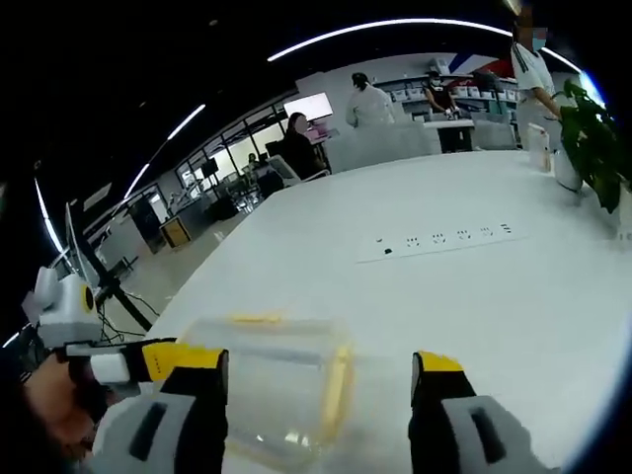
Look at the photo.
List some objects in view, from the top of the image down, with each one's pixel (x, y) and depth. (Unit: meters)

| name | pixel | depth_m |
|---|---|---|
| computer monitor | [314, 107] | 2.219 |
| computer monitor | [209, 168] | 3.667 |
| office chair | [289, 177] | 1.960 |
| white power strip | [379, 248] | 0.311 |
| clear plastic container | [290, 382] | 0.178 |

